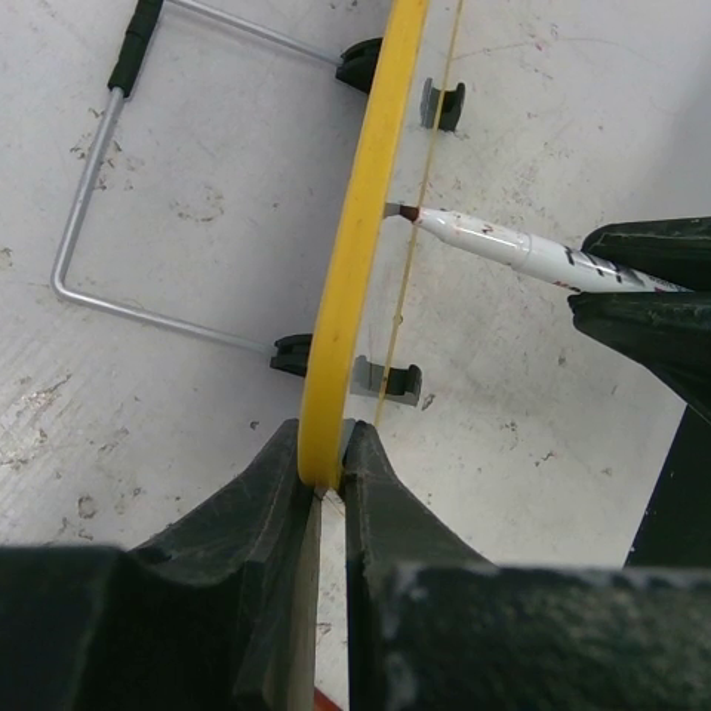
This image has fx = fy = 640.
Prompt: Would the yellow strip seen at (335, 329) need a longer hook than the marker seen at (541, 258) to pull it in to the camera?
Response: no

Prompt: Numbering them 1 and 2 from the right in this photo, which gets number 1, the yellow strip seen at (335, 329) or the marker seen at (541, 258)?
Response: the marker

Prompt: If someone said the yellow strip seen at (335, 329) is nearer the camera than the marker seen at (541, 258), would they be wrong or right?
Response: right

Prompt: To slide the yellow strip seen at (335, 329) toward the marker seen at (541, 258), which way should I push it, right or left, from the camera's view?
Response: right

